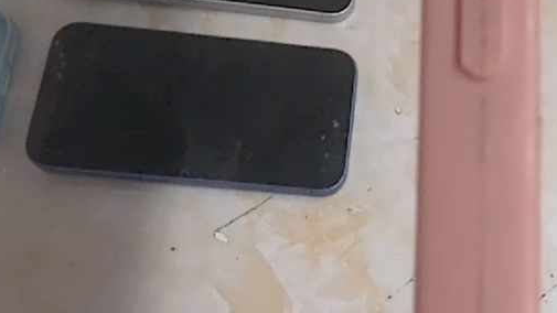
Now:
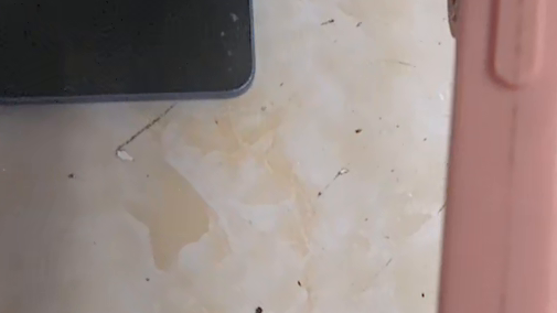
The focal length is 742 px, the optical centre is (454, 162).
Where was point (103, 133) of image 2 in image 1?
[206, 215]
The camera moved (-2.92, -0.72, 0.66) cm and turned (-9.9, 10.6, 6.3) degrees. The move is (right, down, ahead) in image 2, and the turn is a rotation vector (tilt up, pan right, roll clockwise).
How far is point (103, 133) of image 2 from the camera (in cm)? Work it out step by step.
In image 1: (206, 215)
Lens distortion: small
Corrected for the turn = (206, 215) rotated by (9.9, -10.6, -6.3) degrees = (42, 123)
Shift in x = 42 - 103 = -61 px
Pixels from centre = 42 - 454 = -412 px
Depth = (focal length * move right - pixels from centre * move ahead) / shift = (742 * (-2.92) - (-412) * 0.66) / (-61) = (-2166.64 - (-271.92)) / (-61) = -1894.72 / (-61) = 31.1 cm
